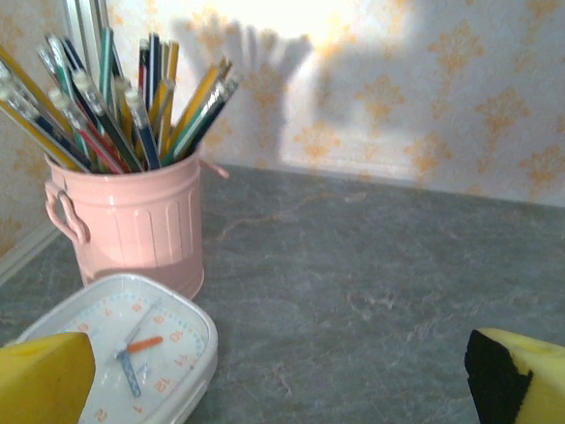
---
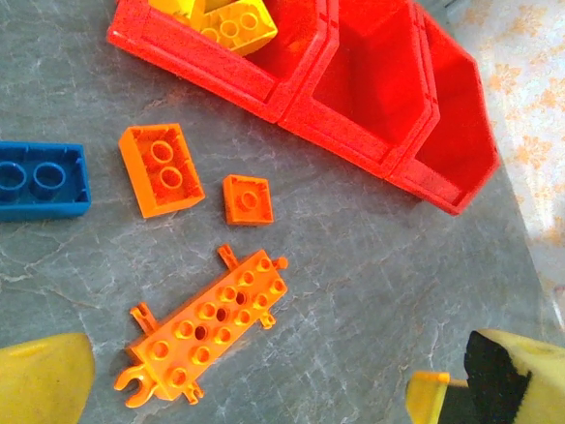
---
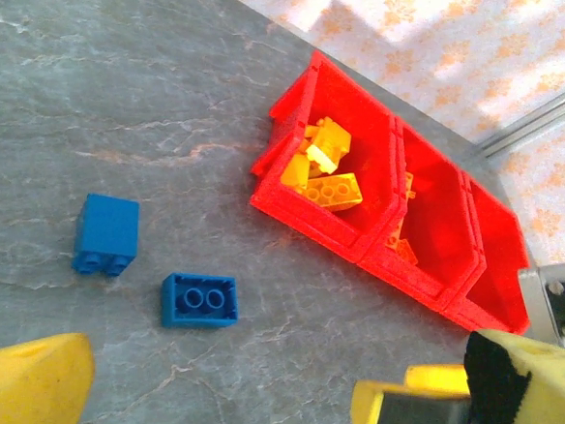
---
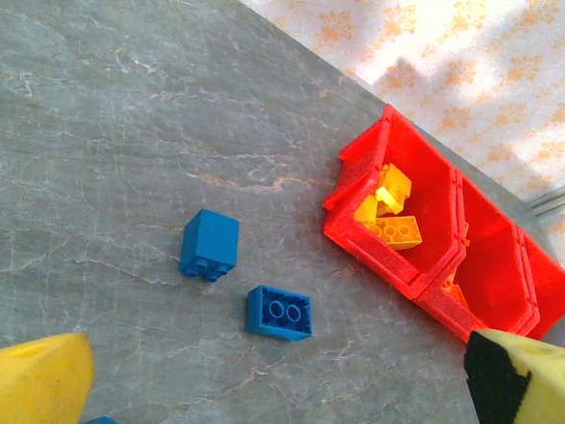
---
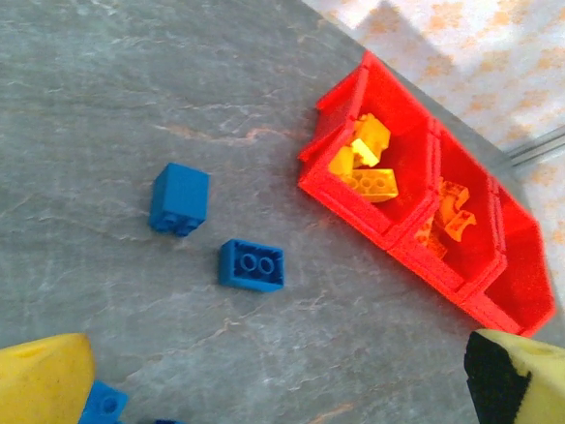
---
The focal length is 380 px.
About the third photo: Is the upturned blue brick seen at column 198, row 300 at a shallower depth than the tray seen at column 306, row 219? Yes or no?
Yes.
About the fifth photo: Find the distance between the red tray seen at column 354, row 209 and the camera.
Maybe 368 mm.
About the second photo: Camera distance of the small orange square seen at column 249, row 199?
It's roughly 261 mm from the lens.
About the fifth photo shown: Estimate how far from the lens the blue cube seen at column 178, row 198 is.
It's 261 mm away.
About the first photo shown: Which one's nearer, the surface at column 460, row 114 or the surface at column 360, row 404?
The surface at column 360, row 404 sits closer.
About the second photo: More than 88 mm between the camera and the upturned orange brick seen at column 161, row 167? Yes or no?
Yes.
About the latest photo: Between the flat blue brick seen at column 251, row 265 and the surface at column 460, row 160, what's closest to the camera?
Closer: the flat blue brick seen at column 251, row 265
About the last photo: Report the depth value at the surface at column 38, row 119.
Around 253 mm.
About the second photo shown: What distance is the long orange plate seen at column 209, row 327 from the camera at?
204 mm or so.
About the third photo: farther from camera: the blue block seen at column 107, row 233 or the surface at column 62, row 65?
Probably the surface at column 62, row 65.
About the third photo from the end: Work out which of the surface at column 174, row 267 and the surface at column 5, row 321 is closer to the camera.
It's the surface at column 5, row 321.
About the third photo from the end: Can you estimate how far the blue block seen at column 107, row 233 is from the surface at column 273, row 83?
Straight line: 304 mm.
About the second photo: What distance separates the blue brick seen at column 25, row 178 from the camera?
About 165 mm from the camera.
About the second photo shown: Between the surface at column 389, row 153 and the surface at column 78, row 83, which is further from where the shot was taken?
The surface at column 389, row 153 is deeper.
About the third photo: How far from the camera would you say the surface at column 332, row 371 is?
The camera is 321 mm from the surface at column 332, row 371.
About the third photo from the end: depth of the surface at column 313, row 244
376 mm.
